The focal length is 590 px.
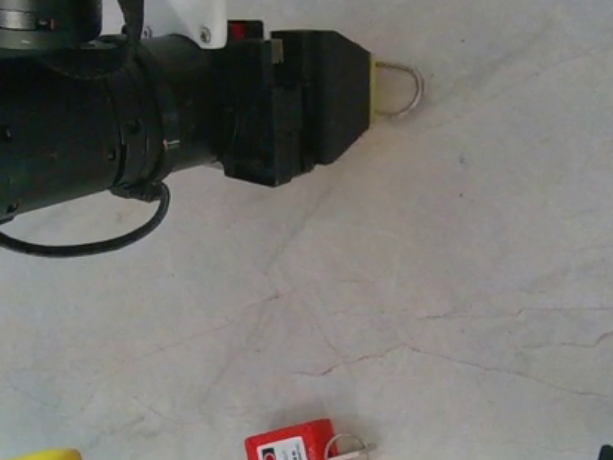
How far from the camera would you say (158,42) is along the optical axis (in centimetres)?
23.7

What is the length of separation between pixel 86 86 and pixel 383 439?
0.210 m

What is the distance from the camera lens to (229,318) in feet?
1.163

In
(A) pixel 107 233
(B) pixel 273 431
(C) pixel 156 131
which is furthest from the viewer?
(A) pixel 107 233

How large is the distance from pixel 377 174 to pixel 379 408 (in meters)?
0.123

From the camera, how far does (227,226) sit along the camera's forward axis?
0.367 m

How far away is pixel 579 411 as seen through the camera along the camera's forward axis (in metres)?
0.243

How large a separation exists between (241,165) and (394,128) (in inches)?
3.85

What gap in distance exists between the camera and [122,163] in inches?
8.56

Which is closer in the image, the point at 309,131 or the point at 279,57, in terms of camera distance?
the point at 279,57

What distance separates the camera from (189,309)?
1.224ft

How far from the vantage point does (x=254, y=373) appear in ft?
1.110

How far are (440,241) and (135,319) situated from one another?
0.219 metres

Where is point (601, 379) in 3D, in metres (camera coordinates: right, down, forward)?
(0.126, 0.064, 0.240)

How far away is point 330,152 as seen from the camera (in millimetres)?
272

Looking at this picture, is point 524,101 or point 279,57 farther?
point 524,101

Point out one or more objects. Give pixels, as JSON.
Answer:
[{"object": "ring", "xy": [351, 454]}]

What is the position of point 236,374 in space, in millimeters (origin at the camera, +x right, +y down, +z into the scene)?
(-41, 86, 345)
